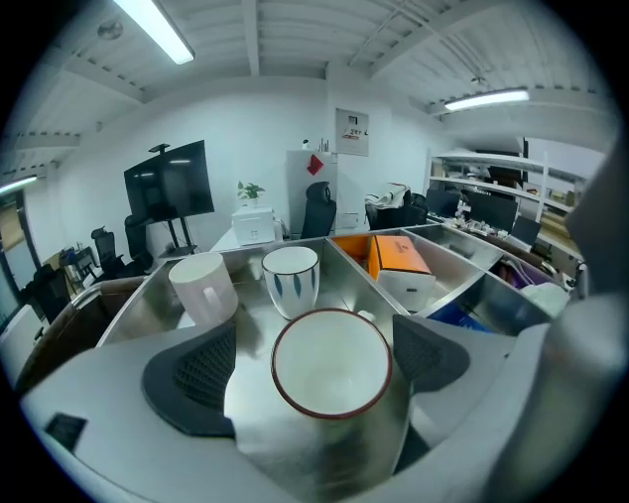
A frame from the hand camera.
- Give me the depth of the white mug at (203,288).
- 0.16 m
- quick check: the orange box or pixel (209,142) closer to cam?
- the orange box
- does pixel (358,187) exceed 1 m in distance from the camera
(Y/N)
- Y
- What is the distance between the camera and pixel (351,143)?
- 1.62 m
